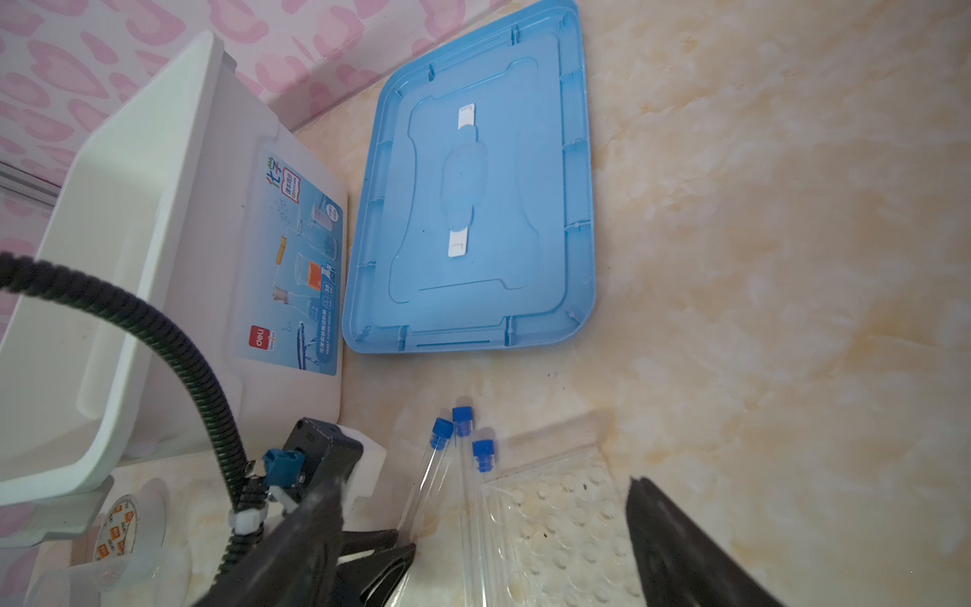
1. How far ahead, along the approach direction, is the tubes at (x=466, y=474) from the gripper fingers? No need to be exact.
0.12m
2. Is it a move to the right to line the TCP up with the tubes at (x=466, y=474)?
no
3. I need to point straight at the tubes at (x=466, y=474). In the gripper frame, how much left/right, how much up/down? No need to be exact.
0.01m to the left; 0.14m down
